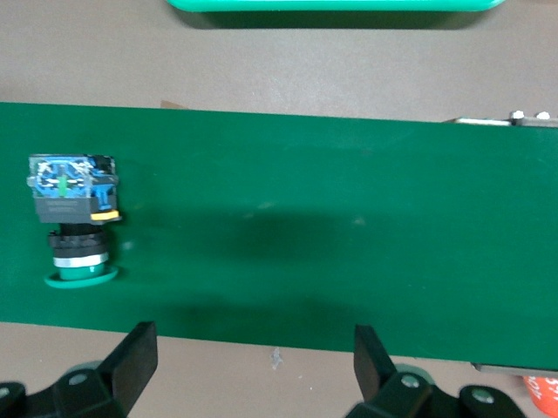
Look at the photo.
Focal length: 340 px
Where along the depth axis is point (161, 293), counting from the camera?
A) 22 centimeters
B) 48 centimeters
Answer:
A) 22 centimeters
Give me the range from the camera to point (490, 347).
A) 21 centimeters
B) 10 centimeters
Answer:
A) 21 centimeters
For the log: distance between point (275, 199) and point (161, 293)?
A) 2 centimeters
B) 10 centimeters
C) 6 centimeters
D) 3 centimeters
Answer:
B) 10 centimeters
